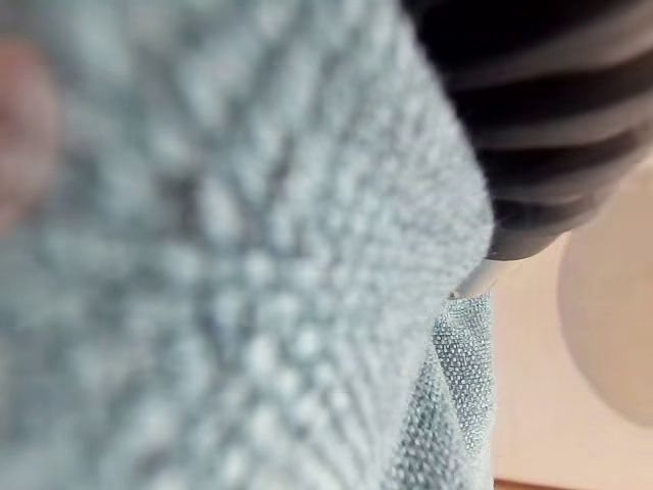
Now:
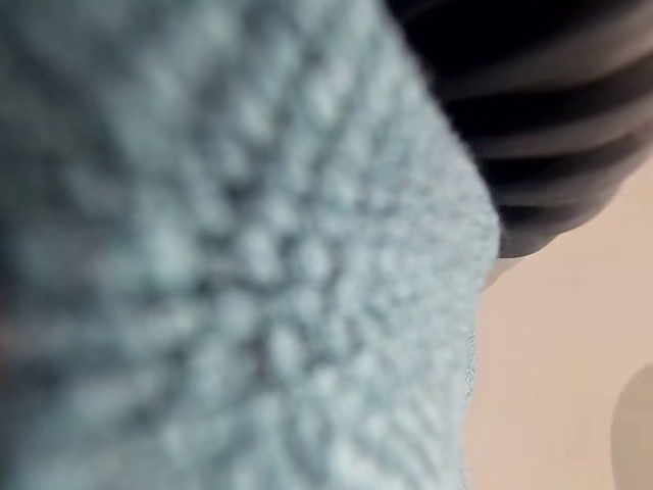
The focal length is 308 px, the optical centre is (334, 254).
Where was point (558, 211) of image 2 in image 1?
on the gripper
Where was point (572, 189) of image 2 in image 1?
on the gripper
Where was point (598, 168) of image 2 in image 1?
on the gripper
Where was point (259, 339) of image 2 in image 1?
moved
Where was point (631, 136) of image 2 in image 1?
on the gripper
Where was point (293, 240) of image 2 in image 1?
moved
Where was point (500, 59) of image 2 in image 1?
on the gripper
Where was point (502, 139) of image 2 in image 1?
on the gripper
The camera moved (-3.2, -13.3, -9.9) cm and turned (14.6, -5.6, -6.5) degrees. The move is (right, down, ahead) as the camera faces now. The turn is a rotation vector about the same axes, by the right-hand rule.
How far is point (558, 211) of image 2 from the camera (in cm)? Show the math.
Same point in image 1: it moves with the camera, so can't triangulate
Depth ≈ 9.0 cm
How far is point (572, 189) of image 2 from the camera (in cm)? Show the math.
Same point in image 1: it moves with the camera, so can't triangulate
Depth ≈ 7.1 cm
